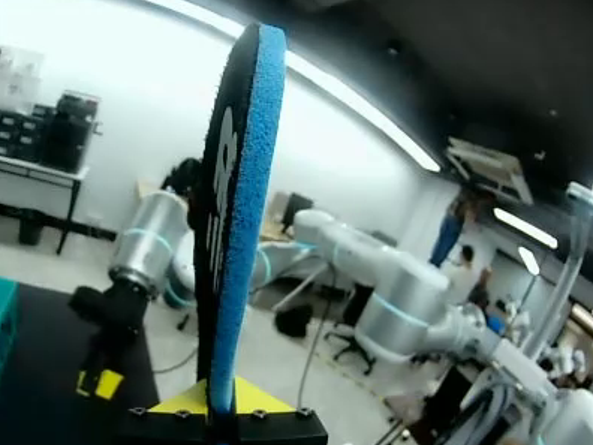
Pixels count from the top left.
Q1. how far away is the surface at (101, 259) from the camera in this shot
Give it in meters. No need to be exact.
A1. around 2.52 m

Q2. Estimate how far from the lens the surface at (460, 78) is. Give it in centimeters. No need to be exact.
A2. around 308 cm

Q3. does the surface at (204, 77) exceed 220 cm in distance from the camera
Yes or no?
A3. yes

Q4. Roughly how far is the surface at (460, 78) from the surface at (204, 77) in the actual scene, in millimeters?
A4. around 2856 mm

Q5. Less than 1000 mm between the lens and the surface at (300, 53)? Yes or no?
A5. no

